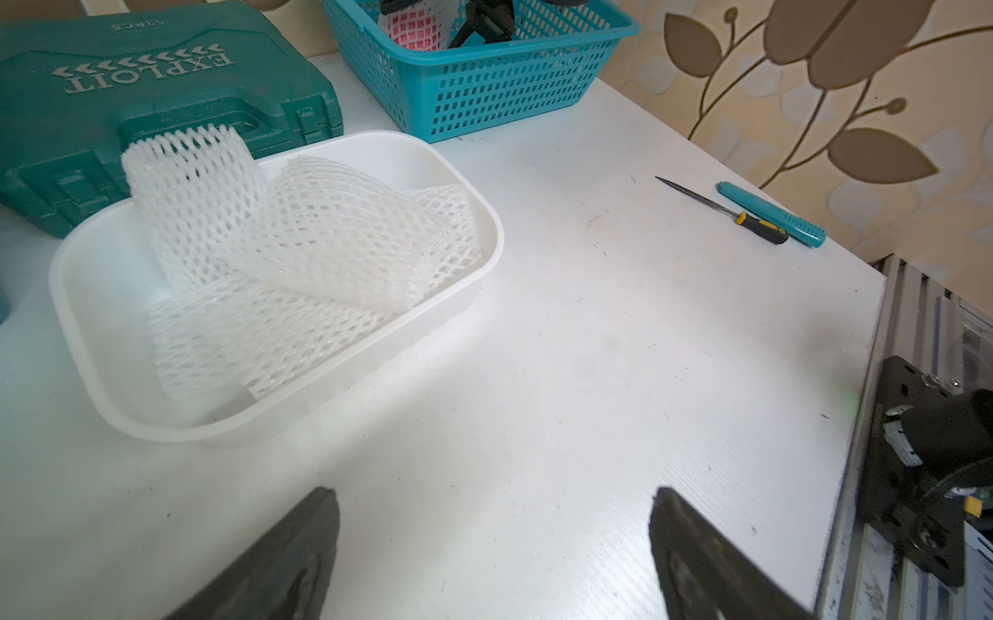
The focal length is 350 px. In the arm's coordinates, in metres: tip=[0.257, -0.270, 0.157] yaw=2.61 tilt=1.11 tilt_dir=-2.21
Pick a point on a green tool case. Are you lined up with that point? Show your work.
Green tool case: at (161, 91)
Where the gripper would land if it went straight down: (445, 545)
Error right in the picture ~ -0.259 m
Error up in the picture ~ 0.281 m
Picture right, in the arm's axes = (cos(yaw), sin(yaw)) = (cos(2.61), sin(2.61)) = (-0.862, 0.507)
Picture up, in the arm's axes = (-sin(yaw), cos(yaw)) = (-0.507, -0.862)
Move = error right * picture right + error up * picture up = -0.259 * (-0.862, 0.507) + 0.281 * (-0.507, -0.862) = (0.081, -0.374) m
New position = tip + move = (0.257, -0.270) + (0.081, -0.374) = (0.338, -0.644) m
Distance to move = sqrt(0.081**2 + (-0.374)**2) = 0.383 m
Lined up (within 0.02 m)? 0.383 >= 0.02, so no
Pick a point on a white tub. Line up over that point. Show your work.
White tub: at (472, 215)
Where the gripper would land if it went straight down: (445, 545)
Error right in the picture ~ -0.003 m
Error up in the picture ~ 0.196 m
Picture right, in the arm's axes = (cos(yaw), sin(yaw)) = (cos(2.61), sin(2.61)) = (-0.862, 0.507)
Picture up, in the arm's axes = (-sin(yaw), cos(yaw)) = (-0.507, -0.862)
Move = error right * picture right + error up * picture up = -0.003 * (-0.862, 0.507) + 0.196 * (-0.507, -0.862) = (-0.097, -0.170) m
New position = tip + move = (0.257, -0.270) + (-0.097, -0.170) = (0.160, -0.440) m
Distance to move = sqrt((-0.097)**2 + (-0.170)**2) = 0.196 m
Lined up before moving (within 0.02 m)? 0.196 >= 0.02, so no
